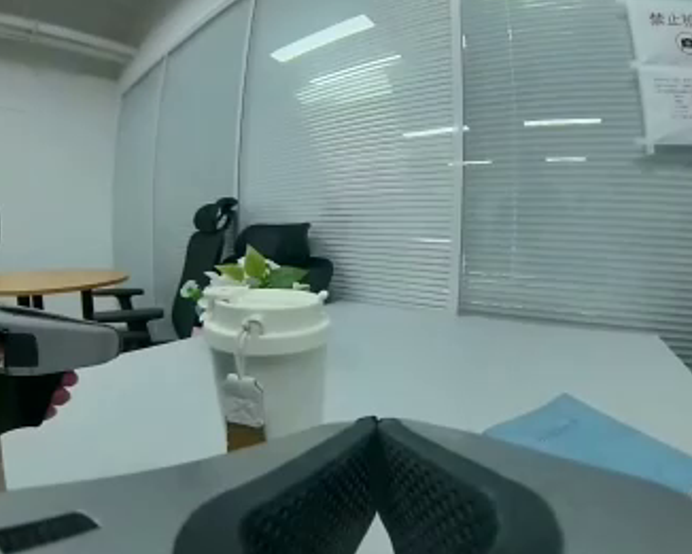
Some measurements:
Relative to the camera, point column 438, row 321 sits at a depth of 88.4 centimeters.
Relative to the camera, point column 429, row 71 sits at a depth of 93.5 centimeters.
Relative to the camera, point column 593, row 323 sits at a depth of 74.7 centimeters.
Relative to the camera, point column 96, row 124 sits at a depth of 270.8 centimeters.
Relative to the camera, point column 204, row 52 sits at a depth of 175.0 centimeters.
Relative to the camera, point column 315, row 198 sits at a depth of 126.8 centimeters.
